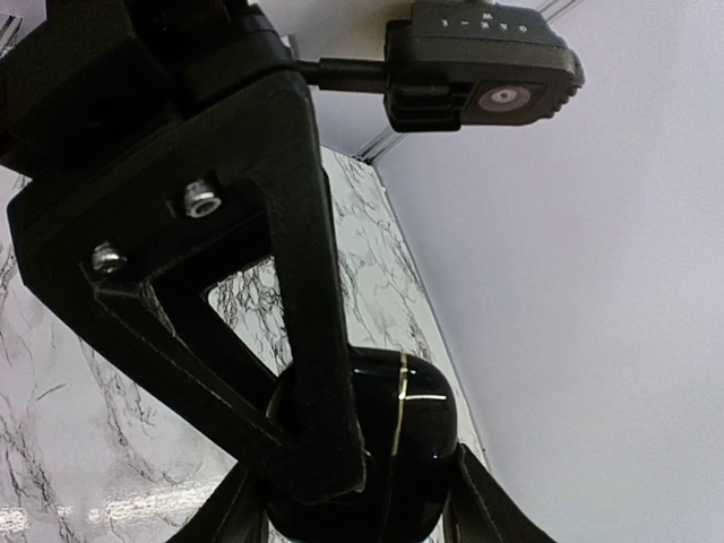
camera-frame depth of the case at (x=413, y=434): 79 mm
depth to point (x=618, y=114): 509 mm
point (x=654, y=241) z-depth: 465 mm
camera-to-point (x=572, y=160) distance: 563 mm
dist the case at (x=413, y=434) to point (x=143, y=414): 278 mm
